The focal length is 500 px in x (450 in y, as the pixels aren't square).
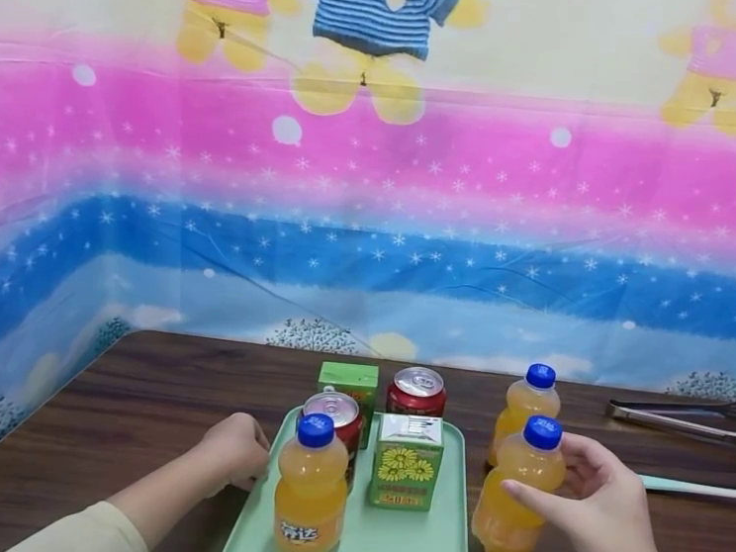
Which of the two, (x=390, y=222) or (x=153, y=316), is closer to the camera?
(x=390, y=222)

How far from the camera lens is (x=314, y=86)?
63.7 centimetres

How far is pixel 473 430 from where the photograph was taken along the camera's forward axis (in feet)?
2.114

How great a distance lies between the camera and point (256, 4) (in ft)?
1.978

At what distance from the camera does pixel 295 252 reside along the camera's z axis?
0.727m

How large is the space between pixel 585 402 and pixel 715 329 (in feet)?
0.770

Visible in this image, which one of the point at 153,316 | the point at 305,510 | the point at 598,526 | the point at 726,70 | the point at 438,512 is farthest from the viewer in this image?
the point at 153,316

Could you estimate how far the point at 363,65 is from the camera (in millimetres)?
627

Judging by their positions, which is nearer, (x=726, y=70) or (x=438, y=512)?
(x=438, y=512)

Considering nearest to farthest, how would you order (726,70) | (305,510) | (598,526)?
(598,526), (305,510), (726,70)

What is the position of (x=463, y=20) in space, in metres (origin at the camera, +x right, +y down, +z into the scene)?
(0.121, -0.359, 0.611)

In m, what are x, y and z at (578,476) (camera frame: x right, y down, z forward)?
(0.184, 0.194, 0.418)

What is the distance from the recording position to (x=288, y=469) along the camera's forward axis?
415mm

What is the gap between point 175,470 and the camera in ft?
1.350

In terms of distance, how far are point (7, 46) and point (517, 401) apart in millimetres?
654

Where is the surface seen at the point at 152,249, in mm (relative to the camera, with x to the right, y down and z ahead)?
(-308, -44, 751)

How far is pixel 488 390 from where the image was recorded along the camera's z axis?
71.6 centimetres

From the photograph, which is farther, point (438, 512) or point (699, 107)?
point (699, 107)

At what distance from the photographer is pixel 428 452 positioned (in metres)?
0.476

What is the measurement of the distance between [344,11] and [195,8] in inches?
6.92

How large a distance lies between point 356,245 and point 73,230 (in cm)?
37.1

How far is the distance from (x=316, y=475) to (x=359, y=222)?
0.396 metres

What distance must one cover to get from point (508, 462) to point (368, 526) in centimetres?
17.7
